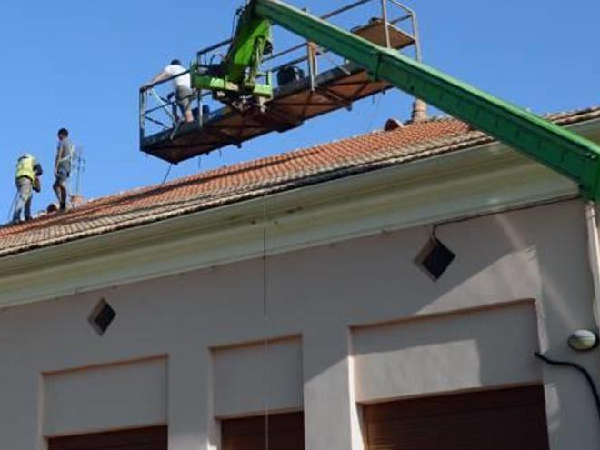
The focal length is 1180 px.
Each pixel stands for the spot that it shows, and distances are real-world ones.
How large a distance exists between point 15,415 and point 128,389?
1746mm

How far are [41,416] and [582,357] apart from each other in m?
6.83

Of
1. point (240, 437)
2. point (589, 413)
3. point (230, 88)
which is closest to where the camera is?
point (589, 413)

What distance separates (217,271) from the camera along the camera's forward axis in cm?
1373

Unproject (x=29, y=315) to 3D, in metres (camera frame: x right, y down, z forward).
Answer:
(-3.49, 1.17, 15.12)

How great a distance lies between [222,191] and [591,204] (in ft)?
18.7

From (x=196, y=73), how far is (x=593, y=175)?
8503 millimetres

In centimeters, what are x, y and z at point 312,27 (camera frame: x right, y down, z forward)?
(15, -242, 1448)

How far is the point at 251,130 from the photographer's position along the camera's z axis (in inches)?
752

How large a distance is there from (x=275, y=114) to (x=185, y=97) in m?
1.73

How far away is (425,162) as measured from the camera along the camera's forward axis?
39.9 ft

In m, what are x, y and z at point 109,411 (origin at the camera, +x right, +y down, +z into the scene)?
(-2.28, 2.24, 14.08)

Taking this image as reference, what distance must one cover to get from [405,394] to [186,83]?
872 centimetres

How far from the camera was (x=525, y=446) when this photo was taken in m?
11.6

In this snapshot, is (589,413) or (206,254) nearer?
(589,413)

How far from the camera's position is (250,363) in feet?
43.5

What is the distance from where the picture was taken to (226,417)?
13303 mm

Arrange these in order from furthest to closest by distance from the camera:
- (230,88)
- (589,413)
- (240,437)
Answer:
1. (230,88)
2. (240,437)
3. (589,413)

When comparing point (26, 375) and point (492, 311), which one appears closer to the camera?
point (492, 311)

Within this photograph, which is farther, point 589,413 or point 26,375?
point 26,375

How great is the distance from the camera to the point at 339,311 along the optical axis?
12.8 m

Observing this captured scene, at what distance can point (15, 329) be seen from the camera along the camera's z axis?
1519 cm

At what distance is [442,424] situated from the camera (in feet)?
39.6
